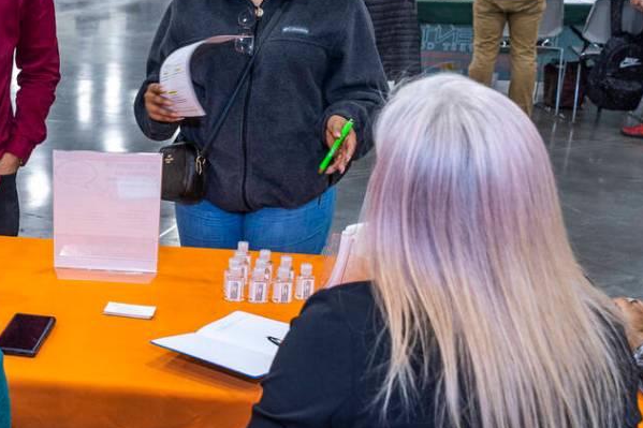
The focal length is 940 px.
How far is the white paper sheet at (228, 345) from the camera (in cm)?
170.2
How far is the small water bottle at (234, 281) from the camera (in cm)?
193.2
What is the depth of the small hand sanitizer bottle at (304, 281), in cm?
194.4
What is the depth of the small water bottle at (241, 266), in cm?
198.0
